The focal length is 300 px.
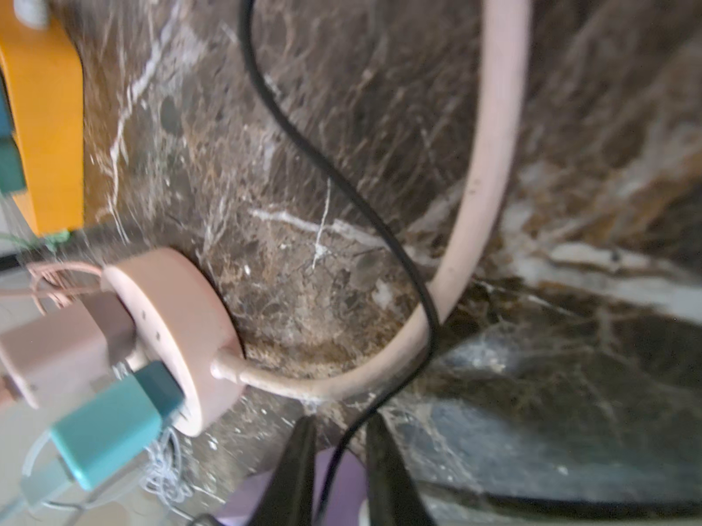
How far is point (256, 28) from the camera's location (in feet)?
0.283

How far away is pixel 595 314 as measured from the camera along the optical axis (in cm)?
6.4

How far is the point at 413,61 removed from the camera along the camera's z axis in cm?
6.6

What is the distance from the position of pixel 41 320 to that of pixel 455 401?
177mm

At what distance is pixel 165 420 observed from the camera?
0.464 feet

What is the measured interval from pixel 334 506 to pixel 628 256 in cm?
12.4

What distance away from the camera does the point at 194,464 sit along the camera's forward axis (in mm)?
303

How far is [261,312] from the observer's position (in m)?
0.135

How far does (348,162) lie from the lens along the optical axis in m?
0.085

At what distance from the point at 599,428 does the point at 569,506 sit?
0.092 feet

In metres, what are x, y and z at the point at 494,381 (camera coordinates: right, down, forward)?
(0.039, 0.030, 0.082)

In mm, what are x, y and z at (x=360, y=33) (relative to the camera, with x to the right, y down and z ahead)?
(2, -52, 71)

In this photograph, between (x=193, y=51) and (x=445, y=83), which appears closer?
(x=445, y=83)

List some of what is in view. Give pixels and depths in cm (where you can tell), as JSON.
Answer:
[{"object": "thin black cable", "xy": [328, 165]}, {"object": "purple strip", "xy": [349, 481], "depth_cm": 12.5}]

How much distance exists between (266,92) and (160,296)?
0.098 meters

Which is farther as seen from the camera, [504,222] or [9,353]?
[9,353]

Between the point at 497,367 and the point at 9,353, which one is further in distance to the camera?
the point at 9,353

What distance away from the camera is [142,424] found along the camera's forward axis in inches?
5.10
